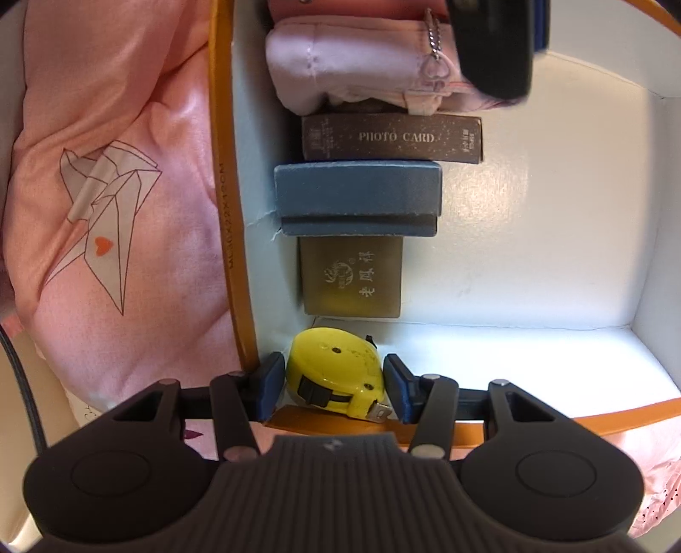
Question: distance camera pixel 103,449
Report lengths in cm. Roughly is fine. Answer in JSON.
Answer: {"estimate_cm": 5}

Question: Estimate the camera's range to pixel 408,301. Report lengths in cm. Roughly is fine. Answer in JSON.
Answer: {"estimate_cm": 22}

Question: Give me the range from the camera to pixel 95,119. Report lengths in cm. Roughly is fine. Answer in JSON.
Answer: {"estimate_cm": 14}

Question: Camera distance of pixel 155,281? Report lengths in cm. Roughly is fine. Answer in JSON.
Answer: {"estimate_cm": 18}

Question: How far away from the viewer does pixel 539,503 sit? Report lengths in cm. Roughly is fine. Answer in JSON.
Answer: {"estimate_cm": 4}

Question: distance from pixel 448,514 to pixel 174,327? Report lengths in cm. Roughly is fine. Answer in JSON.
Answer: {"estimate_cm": 19}

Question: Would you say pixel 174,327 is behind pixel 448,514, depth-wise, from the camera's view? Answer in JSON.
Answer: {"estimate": true}

